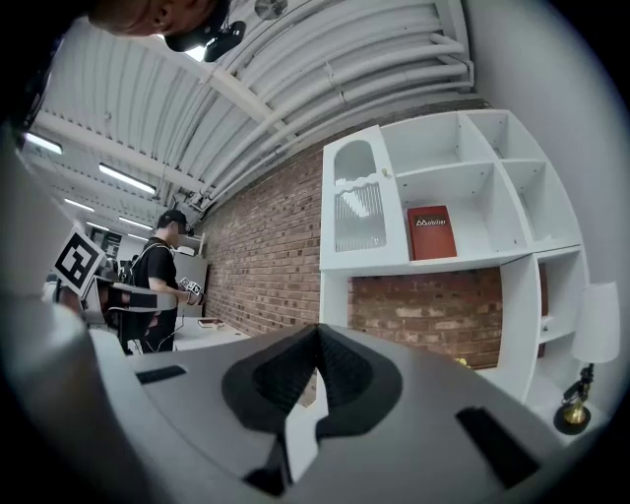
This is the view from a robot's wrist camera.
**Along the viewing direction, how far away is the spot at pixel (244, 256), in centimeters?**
Seen from the camera, the spot at pixel (244, 256) lies at a depth of 146.4 cm.

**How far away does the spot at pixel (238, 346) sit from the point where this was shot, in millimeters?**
Relative to the camera, the spot at pixel (238, 346) sits at a depth of 63 mm.

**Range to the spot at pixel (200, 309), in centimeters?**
The spot at pixel (200, 309) sits 177.2 cm from the camera.

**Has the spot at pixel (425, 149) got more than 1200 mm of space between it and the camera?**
no

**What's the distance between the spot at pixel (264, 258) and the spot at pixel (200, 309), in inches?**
The spot at pixel (200, 309) lies at a distance from the spot at pixel (264, 258) of about 61.9 in.

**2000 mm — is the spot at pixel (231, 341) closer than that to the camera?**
yes

